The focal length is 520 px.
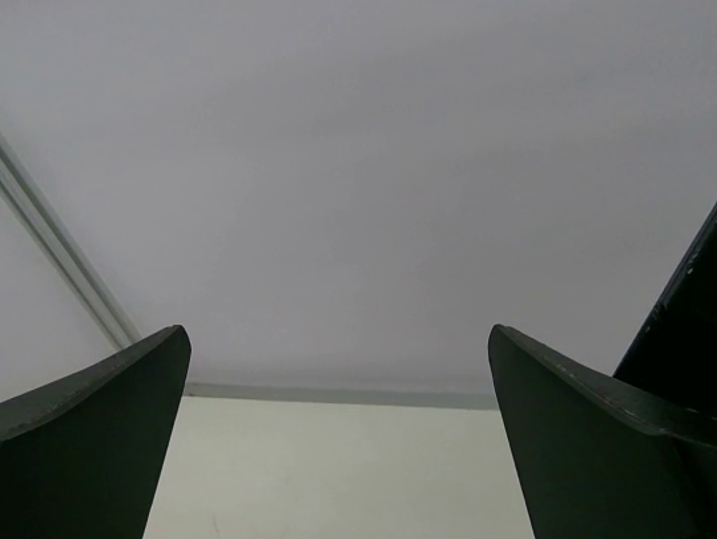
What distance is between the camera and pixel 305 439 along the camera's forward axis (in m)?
0.62

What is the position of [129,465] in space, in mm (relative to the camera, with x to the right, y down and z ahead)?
(-49, 41, 108)

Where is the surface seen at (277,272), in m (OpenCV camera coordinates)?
(-0.093, 0.003, 0.597)

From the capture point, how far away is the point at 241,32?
0.44 metres

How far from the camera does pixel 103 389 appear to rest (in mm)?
96

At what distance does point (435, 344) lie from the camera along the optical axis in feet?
1.97

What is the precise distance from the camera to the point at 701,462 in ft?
0.21

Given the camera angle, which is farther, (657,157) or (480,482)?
(480,482)

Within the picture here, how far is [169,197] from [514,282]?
37.7 cm

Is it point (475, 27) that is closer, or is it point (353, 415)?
point (475, 27)

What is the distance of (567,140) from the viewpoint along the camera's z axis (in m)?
0.42

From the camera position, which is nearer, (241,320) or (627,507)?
(627,507)

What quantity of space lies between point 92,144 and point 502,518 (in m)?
0.56

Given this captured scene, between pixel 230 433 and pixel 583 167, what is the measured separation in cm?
51.0

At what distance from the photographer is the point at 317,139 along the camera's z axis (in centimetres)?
47.8

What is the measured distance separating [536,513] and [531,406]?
23 millimetres

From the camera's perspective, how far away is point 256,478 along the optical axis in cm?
59.3
